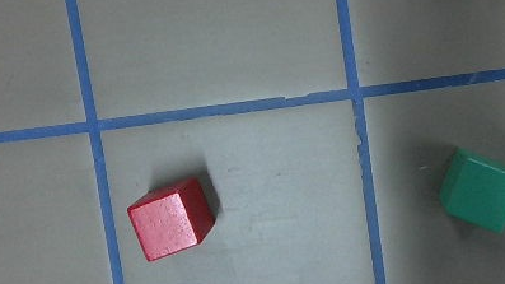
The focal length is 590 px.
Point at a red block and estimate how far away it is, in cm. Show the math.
Position in the image: (172, 218)
Endpoints: (136, 232), (208, 205)
Apparent span = √((208 − 136)² + (232 − 205)²) = 77 px
Real span ≈ 6.4 cm
Distance from the camera = focal length × real span / apparent span = 590 × 6.4 / 77 = 49.0 cm
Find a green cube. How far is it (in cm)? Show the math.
Position in the image: (480, 191)
Endpoints: (467, 221), (491, 161)
Apparent span = √((491 − 467)² + (221 − 161)²) = 65 px
Real span ≈ 5.2 cm
Distance from the camera = focal length × real span / apparent span = 590 × 5.2 / 65 = 47.2 cm
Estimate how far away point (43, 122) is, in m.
0.53
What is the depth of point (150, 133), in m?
0.53
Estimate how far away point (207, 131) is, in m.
0.53
